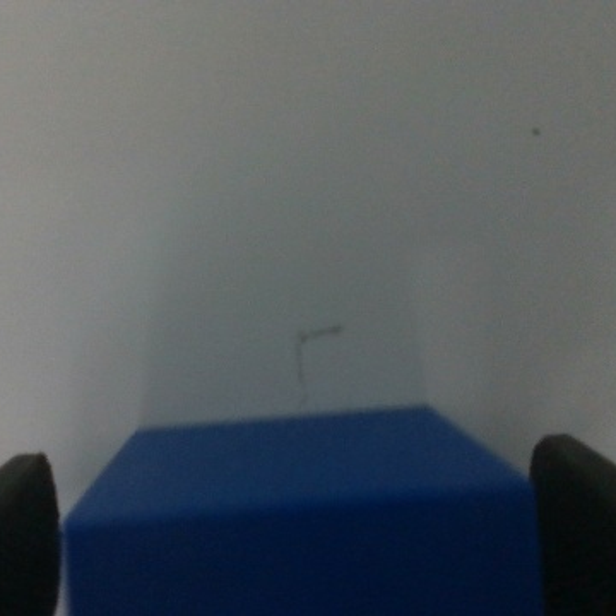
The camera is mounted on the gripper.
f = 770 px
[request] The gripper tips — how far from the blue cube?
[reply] The distance from the fingertips to the blue cube is 16 mm.
